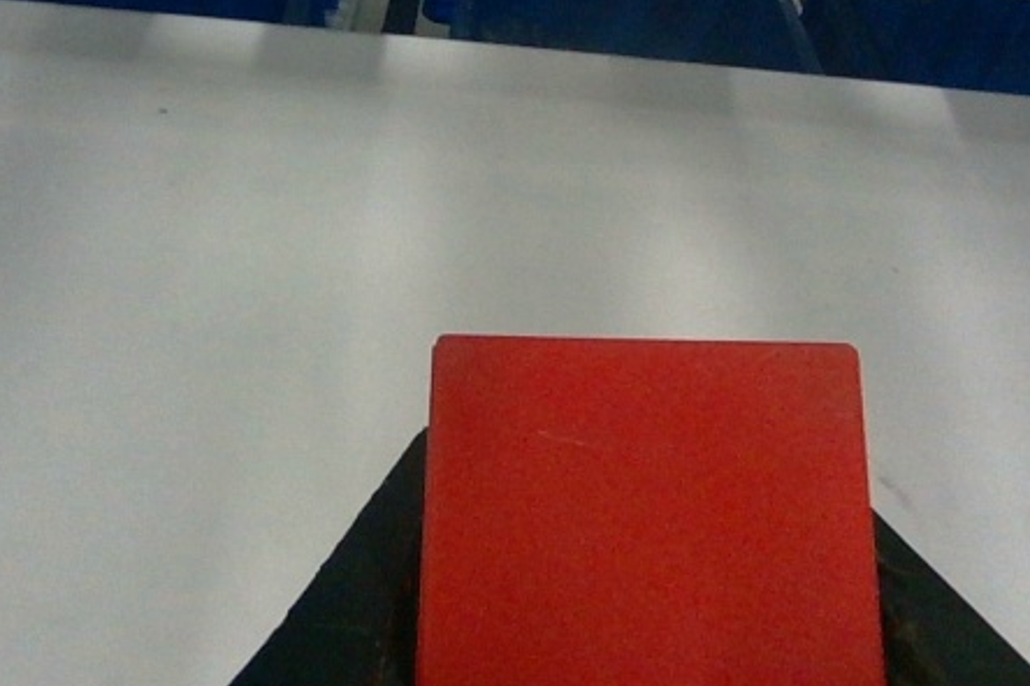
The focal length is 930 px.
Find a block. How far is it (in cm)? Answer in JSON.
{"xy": [646, 562], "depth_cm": 7.2}
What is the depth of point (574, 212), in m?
0.382
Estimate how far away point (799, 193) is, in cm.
40.4
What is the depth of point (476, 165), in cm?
39.2
